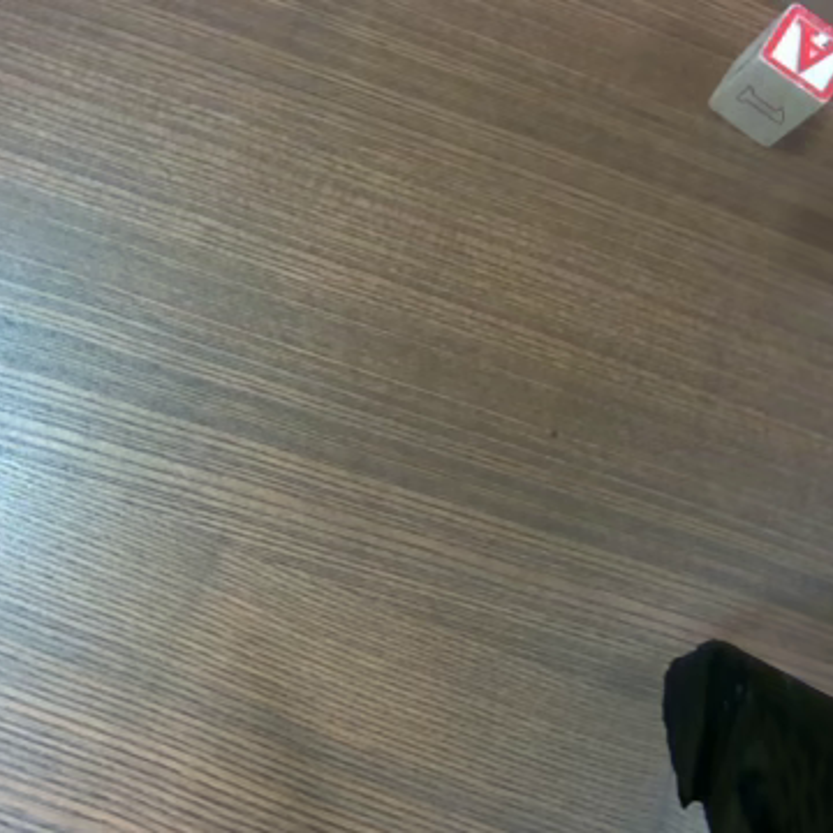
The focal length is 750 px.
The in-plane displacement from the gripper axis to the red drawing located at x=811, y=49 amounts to 17.3 centimeters to the right and 7.4 centimeters up.
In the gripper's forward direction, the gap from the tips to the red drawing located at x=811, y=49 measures 22.6 centimeters.
